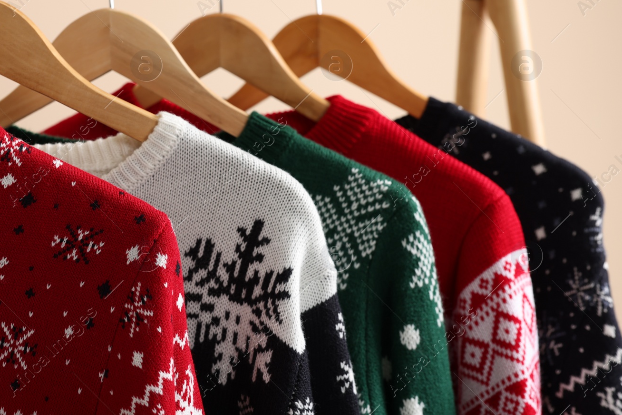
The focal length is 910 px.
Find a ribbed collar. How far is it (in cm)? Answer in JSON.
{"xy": [123, 152], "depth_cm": 96.0}
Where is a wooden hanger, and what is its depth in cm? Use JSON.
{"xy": [131, 61], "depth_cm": 101.5}
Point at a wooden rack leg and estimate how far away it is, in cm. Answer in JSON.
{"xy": [512, 35], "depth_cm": 123.8}
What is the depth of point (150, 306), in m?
0.82
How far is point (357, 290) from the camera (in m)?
0.99
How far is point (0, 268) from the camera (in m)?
0.87
